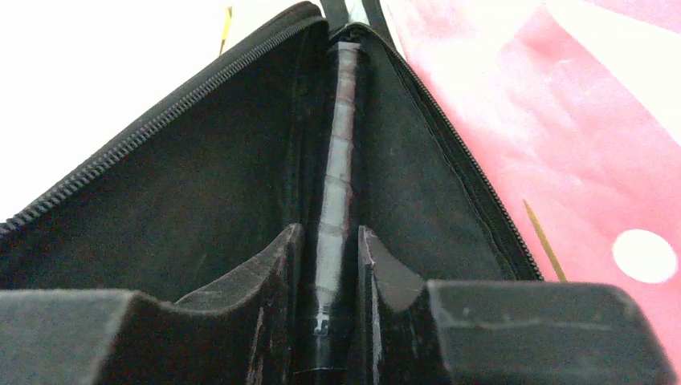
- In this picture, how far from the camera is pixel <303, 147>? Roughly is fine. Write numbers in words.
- seventeen centimetres
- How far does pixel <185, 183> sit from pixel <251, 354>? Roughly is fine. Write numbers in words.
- nine centimetres
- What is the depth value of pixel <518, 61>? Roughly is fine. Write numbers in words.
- thirteen centimetres
